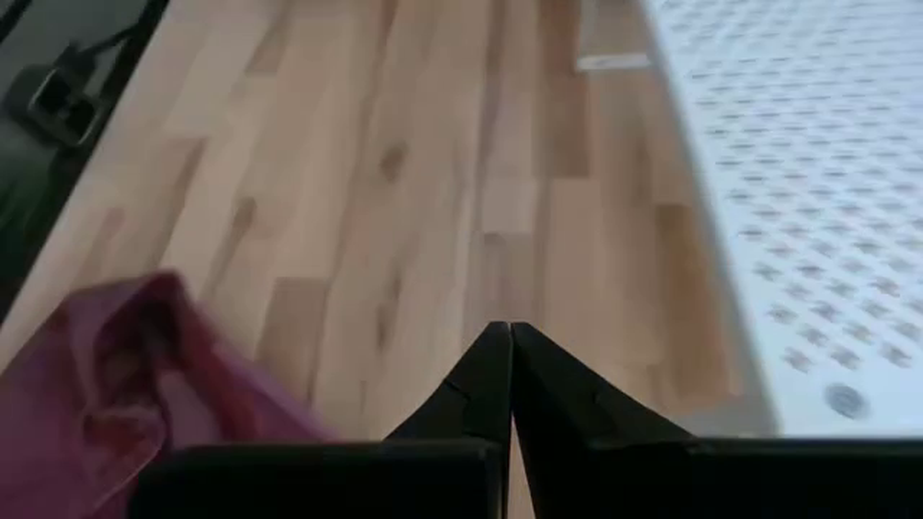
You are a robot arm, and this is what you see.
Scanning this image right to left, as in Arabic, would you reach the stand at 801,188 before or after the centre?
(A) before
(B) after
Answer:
A
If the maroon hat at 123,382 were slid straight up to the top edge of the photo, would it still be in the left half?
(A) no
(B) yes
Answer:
B
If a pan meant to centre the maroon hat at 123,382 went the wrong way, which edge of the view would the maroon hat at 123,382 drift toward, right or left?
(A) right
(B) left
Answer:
B
